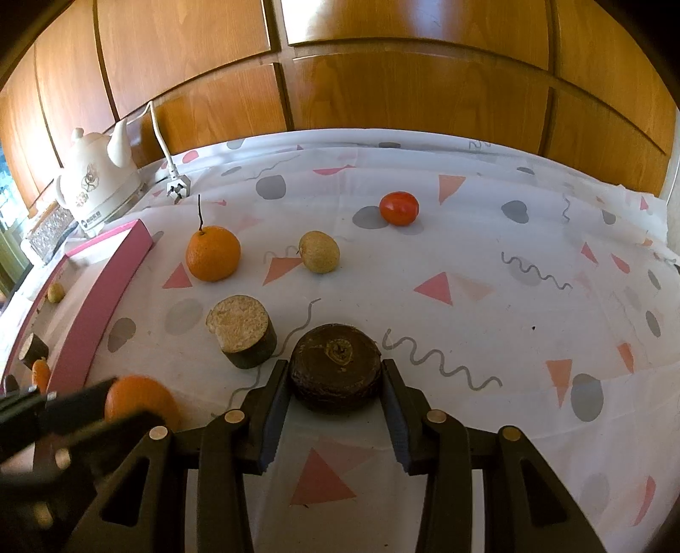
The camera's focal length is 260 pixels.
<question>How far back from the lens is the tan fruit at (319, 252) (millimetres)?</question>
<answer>158mm</answer>
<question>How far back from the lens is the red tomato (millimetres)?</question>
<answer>186mm</answer>
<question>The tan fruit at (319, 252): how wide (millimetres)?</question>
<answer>23mm</answer>
